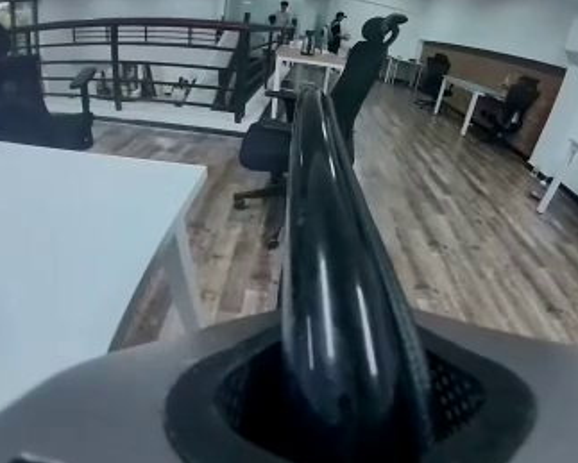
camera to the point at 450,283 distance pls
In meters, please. about 1.312 meters
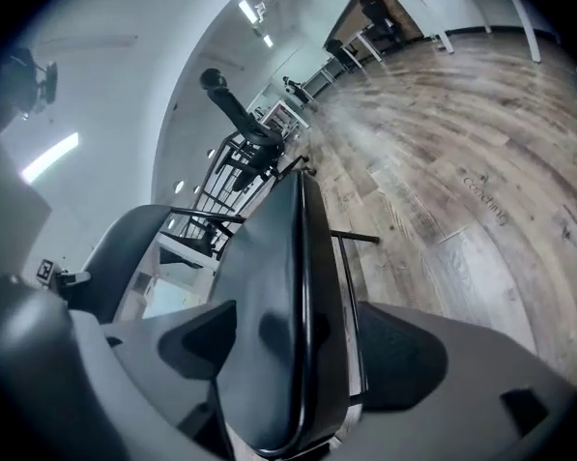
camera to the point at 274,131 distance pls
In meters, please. about 1.080 meters
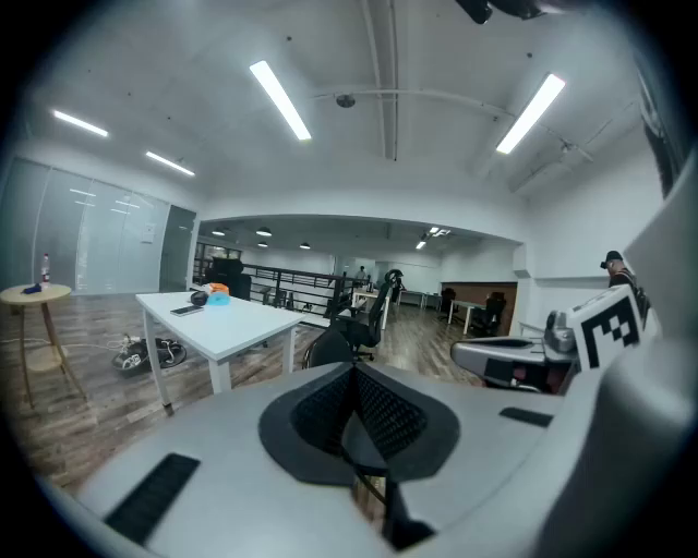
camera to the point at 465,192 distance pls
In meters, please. about 2.554 meters
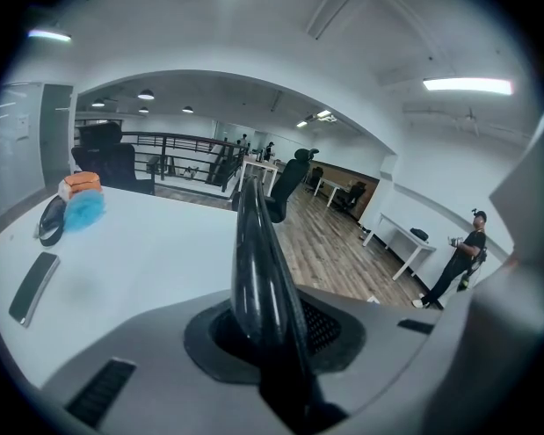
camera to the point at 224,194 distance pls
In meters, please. about 2.478 meters
